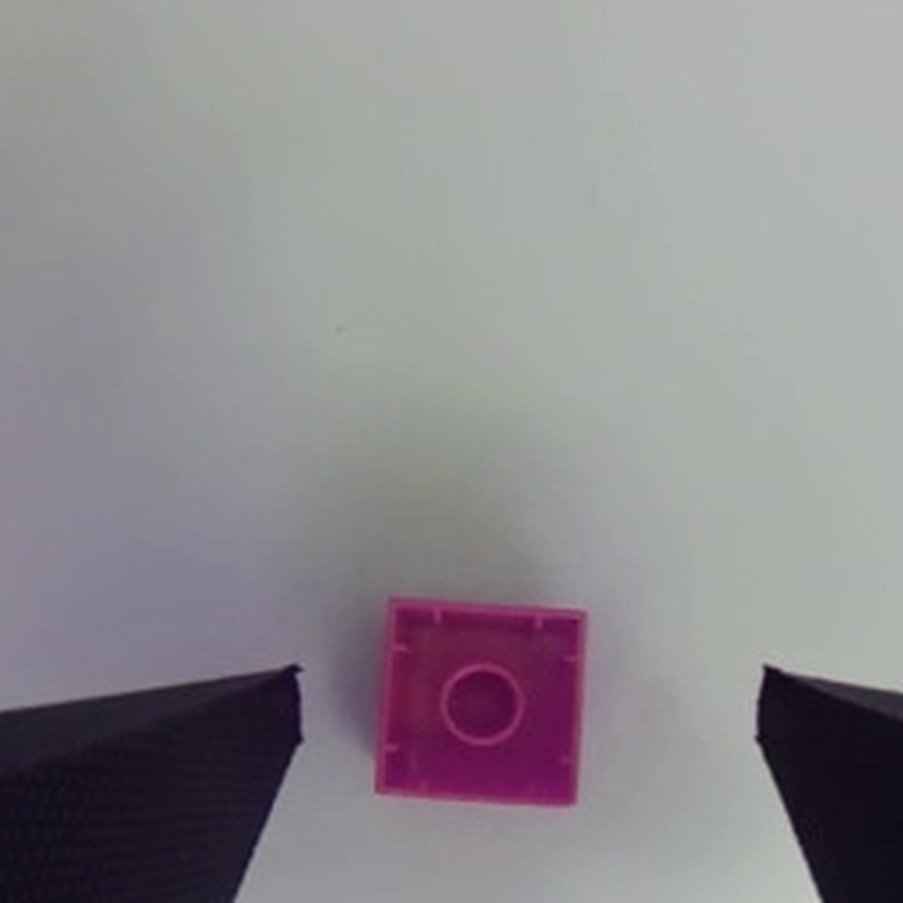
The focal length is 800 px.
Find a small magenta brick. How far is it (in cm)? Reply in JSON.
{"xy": [481, 659], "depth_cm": 12.8}
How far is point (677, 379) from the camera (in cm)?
16.0
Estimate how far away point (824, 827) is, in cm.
9.2
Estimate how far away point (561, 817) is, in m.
0.137
